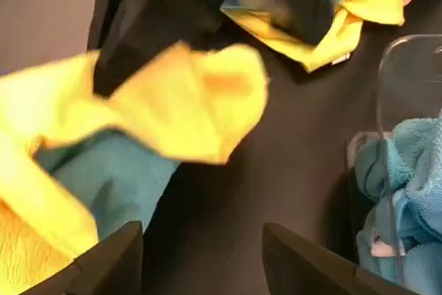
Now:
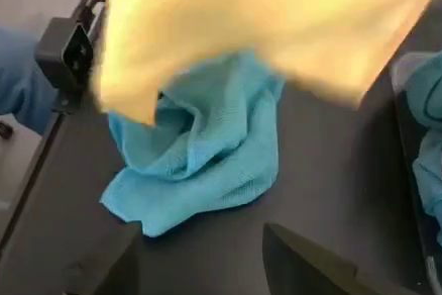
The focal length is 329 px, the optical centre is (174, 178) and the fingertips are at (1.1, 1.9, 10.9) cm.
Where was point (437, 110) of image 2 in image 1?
[371, 189]
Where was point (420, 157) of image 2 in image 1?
[363, 229]
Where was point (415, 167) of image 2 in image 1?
[358, 239]
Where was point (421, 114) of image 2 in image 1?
[363, 191]
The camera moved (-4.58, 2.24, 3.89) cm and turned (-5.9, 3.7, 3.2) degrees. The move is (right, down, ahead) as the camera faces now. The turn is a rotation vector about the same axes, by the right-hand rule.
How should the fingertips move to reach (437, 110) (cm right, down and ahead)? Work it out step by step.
Match in image 1: (371, 189)
Lens distortion: small
Without the rotation = (371, 189) rotated by (5.9, -3.7, -3.2) degrees = (343, 145)
Disparity in x = 343 − 437 = -94 px
Pixels from centre = 343 − 174 = 169 px
Depth = (focal length × move right − pixels from centre × move ahead) ÷ disparity = (329 × (-4.58) − 169 × 3.89) ÷ (-94) = (-1506.82 − 657.41) ÷ (-94) = -2164.23 ÷ (-94) = 23.0 cm
Right of the camera ≈ 18.7 cm
Down from the camera ≈ -4.8 cm
From the fingertips = (right, down, depth) − fingertips = (18.7, -4.8, 23.0) − (1.1, 1.9, 10.9) = (17.6, -6.7, 12.1) cm
Between the fingers? no
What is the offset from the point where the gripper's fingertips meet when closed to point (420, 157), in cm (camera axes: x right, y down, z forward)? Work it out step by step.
Match in image 1: (363, 229)
Lens distortion: small
Without the rotation = (363, 229) rotated by (5.9, -3.7, -3.2) degrees = (336, 184)
Disparity in x = 336 − 420 = -84 px
Pixels from centre = 336 − 174 = 162 px
Depth = (focal length × move right − pixels from centre × move ahead) ÷ disparity = (329 × (-4.58) − 162 × 3.89) ÷ (-84) = (-1506.82 − 630.18) ÷ (-84) = -2137 ÷ (-84) = 25.4 cm
Right of the camera ≈ 19.2 cm
Down from the camera ≈ -1.6 cm
From the fingertips = (right, down, depth) − fingertips = (19.2, -1.6, 25.4) − (1.1, 1.9, 10.9) = (18.1, -3.5, 14.5) cm
Between the fingers? no
